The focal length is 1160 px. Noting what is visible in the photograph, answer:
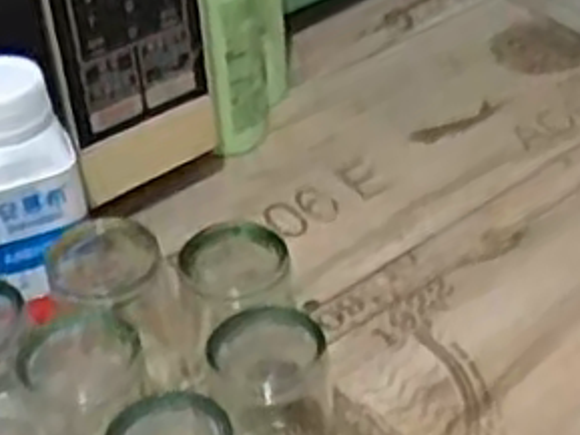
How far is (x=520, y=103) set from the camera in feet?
2.240

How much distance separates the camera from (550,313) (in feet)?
1.816

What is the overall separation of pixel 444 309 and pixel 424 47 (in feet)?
0.747

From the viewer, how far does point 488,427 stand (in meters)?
0.501

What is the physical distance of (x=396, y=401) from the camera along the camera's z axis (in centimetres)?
51.8

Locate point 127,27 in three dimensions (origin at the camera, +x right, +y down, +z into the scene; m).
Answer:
(-0.076, -0.089, 0.543)

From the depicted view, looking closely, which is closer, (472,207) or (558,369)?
(558,369)

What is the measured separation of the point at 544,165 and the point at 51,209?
28.2 cm

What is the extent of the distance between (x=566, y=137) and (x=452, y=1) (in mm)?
156

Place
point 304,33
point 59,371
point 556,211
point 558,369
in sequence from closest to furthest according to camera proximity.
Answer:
point 59,371, point 558,369, point 556,211, point 304,33

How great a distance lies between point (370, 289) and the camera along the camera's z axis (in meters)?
0.570

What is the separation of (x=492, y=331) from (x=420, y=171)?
0.125m

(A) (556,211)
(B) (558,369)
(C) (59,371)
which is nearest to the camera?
(C) (59,371)

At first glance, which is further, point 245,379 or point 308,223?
point 308,223

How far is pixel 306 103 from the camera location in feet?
2.251

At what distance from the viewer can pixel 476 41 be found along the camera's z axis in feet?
2.400

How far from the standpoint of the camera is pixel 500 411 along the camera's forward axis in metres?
0.509

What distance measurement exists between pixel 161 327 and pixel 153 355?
0.046 ft

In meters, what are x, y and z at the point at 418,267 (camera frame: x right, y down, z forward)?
(0.065, 0.025, 0.580)

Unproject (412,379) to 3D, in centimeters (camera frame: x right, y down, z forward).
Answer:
(5.6, 7.4, 52.5)

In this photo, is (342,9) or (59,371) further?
(342,9)

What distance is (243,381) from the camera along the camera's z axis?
47.4 cm

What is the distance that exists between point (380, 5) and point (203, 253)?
13.32 inches
